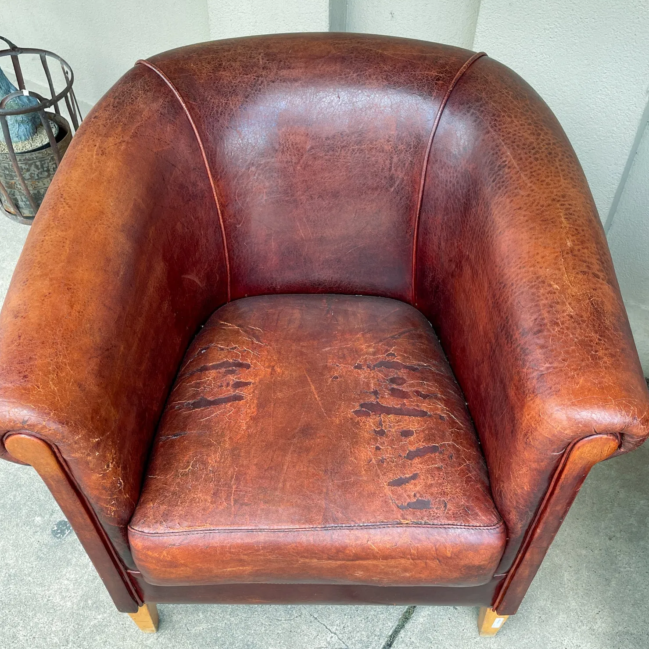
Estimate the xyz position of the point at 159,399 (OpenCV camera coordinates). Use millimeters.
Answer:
(-284, 130, 1075)

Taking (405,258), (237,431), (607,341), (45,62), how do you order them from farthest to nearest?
(45,62) → (405,258) → (237,431) → (607,341)

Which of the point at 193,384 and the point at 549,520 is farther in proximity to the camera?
the point at 193,384

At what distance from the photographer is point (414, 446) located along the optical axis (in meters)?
1.01

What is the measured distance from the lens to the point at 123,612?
1.21 metres

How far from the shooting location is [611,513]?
1433 millimetres

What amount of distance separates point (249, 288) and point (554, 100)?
0.80 m

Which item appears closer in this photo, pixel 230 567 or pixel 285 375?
pixel 230 567

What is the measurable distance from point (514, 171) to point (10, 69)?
8.41ft

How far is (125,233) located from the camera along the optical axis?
1.00 meters

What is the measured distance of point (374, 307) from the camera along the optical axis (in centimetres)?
127

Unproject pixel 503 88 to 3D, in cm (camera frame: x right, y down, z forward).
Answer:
(31, -41, 110)

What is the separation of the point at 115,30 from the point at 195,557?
6.38 ft

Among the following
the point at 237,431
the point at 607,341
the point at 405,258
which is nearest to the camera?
the point at 607,341

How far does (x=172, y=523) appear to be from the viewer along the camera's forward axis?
0.93 m

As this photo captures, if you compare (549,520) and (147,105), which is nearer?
(549,520)

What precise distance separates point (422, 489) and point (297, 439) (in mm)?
213

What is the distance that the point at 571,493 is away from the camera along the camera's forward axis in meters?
0.87

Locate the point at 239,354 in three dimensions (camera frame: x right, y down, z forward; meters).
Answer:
(-0.16, 0.06, 1.16)

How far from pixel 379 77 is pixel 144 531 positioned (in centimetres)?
87

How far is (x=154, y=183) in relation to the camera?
108 centimetres

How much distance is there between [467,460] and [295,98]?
71 cm

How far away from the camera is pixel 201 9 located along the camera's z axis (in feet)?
6.36
